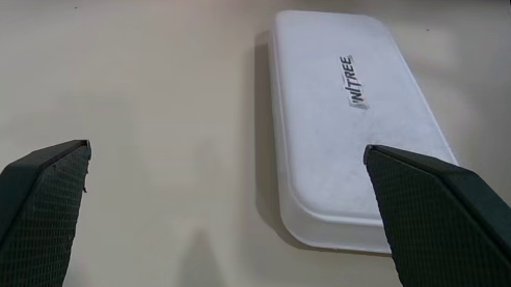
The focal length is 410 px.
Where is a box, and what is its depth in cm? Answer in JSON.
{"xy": [349, 125], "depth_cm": 20.6}
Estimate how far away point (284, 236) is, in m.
0.190
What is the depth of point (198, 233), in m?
0.191
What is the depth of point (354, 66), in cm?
24.1
